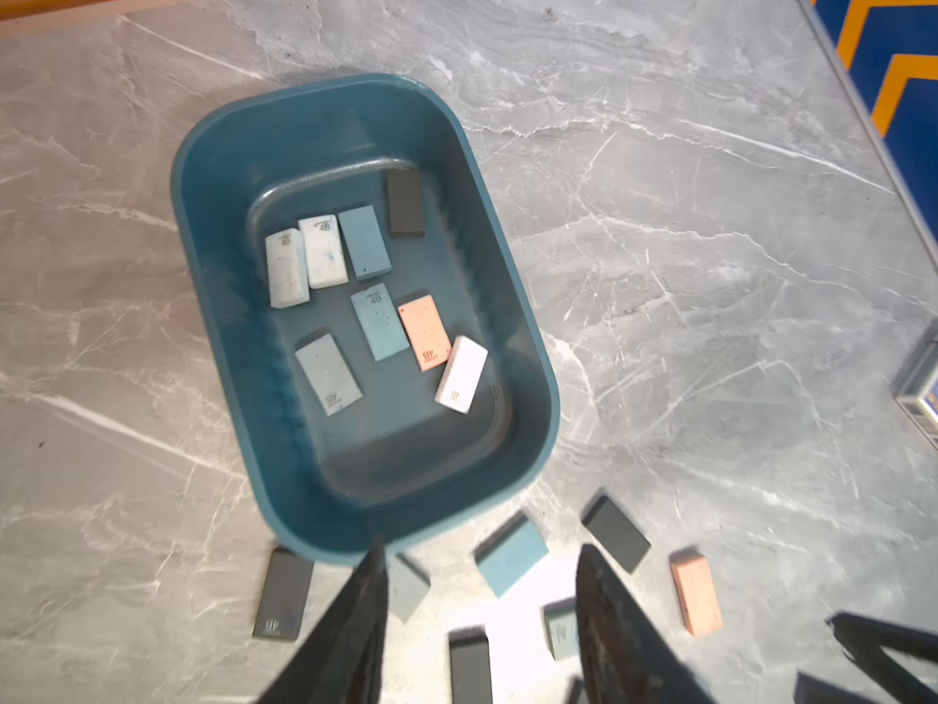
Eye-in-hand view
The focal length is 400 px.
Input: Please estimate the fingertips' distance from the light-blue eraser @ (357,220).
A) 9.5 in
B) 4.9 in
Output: A) 9.5 in
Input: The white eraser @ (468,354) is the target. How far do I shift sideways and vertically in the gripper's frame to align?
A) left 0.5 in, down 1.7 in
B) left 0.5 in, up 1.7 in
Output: A) left 0.5 in, down 1.7 in
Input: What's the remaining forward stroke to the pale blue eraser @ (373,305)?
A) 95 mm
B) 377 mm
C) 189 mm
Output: C) 189 mm
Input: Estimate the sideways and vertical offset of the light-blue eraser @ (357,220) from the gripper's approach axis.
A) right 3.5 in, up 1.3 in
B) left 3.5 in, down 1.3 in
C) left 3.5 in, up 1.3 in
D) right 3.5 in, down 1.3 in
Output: C) left 3.5 in, up 1.3 in
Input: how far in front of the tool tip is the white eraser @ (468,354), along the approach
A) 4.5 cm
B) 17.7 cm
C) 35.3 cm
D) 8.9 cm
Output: B) 17.7 cm
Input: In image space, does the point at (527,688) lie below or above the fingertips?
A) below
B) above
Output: A) below
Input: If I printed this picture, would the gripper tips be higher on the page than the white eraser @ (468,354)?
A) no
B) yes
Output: A) no
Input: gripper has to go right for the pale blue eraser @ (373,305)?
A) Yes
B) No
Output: B) No
